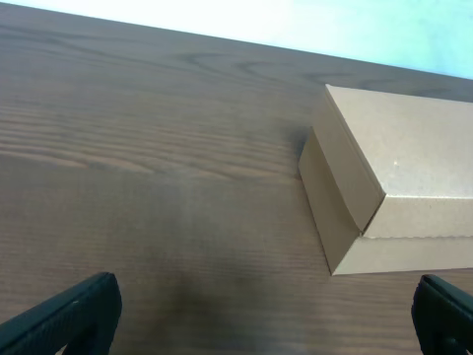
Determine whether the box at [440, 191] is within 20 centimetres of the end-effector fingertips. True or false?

true

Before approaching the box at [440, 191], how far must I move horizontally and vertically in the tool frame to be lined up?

right by 11.4 centimetres; down by 2.6 centimetres

